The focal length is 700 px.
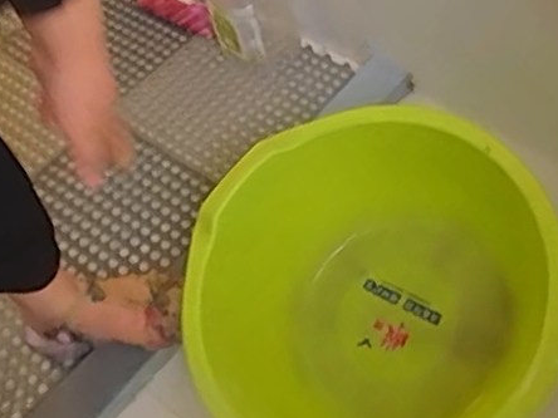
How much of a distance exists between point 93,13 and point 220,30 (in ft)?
2.321

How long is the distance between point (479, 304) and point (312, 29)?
1.932ft

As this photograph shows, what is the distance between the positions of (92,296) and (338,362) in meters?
0.311

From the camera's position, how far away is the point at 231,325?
0.906 metres

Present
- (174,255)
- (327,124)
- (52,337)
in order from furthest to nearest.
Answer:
(174,255), (52,337), (327,124)

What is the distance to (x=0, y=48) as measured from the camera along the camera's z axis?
129.6 centimetres

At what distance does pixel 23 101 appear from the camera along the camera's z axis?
1.273 metres

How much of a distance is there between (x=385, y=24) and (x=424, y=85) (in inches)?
4.81

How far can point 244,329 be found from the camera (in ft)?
2.969

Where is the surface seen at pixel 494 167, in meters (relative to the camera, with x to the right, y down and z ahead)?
(0.237, -0.045, 0.743)

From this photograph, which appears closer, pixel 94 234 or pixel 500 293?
pixel 500 293

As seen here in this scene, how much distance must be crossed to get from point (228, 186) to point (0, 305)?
1.352 feet

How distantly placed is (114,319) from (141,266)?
16.2cm

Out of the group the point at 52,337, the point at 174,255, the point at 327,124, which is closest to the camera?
the point at 327,124

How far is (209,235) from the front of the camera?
0.844m

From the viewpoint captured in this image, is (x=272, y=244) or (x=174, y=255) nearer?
(x=272, y=244)

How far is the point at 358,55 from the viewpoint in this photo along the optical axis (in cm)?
120.1

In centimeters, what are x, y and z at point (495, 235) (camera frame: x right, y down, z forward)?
(24.7, 3.0, 77.4)

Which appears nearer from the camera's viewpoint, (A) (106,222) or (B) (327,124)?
(B) (327,124)

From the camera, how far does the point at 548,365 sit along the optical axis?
640 millimetres

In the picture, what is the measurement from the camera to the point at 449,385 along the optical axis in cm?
84.9

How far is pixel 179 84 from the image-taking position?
1.236 metres

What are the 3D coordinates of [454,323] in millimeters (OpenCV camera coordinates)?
(225, 144, 885)
